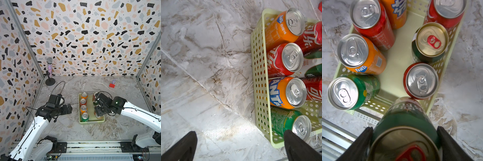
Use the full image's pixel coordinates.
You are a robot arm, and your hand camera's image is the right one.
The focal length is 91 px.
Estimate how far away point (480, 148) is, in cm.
26.5
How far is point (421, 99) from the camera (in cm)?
15.6
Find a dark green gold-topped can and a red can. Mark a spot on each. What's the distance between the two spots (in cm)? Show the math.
Dark green gold-topped can: pixel (431, 41), depth ≈ 15.0 cm
Red can: pixel (421, 80), depth ≈ 15.2 cm
Difference across the image ≈ 6.3 cm
Depth difference = 15.2 - 15.0 = 0.2 cm
Distance = √(difference across the image² + depth difference²) = √(6.3² + 0.2²) = 6.3 cm
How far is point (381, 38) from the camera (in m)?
0.186
